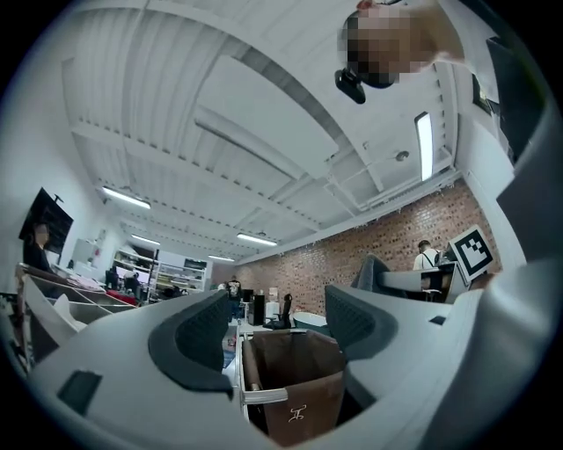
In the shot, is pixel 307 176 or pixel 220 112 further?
pixel 307 176

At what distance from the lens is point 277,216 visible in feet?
10.559

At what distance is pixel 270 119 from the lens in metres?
1.021

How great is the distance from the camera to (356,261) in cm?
248.5

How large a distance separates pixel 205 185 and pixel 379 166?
3.037 meters

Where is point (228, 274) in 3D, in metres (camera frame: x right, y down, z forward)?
(-2.510, 2.475, 5.921)

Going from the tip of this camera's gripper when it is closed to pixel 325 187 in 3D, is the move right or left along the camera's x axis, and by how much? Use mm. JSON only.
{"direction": "right", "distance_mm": 622}

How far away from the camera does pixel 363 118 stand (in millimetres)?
1184

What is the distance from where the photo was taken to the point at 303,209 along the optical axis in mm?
2979

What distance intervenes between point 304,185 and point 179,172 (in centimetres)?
204.1

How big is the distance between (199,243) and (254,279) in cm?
259.8

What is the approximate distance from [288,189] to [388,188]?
204.8 centimetres

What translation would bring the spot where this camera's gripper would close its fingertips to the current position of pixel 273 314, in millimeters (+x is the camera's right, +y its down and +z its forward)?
(-200, 2344, 2985)

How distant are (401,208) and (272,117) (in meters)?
2.769

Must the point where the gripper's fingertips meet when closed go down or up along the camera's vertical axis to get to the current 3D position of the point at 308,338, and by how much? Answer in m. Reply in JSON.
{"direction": "down", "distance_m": 0.438}

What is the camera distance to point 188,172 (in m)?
1.692

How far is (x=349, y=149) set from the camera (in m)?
1.610

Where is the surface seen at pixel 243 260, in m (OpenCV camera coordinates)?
(-1.699, 1.703, 5.820)

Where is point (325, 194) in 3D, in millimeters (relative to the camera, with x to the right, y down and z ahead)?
(890, -565, 2494)

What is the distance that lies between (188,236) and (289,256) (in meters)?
3.589

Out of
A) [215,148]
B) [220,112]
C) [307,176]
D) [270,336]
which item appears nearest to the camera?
[270,336]

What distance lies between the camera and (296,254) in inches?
150.11

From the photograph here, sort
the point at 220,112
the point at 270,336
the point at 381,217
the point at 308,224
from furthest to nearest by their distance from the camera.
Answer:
the point at 308,224 > the point at 381,217 > the point at 220,112 > the point at 270,336

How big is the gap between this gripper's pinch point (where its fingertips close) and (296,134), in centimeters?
141.2

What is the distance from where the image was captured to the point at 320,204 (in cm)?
279.6

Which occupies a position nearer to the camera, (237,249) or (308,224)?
(308,224)

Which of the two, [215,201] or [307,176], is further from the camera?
[215,201]
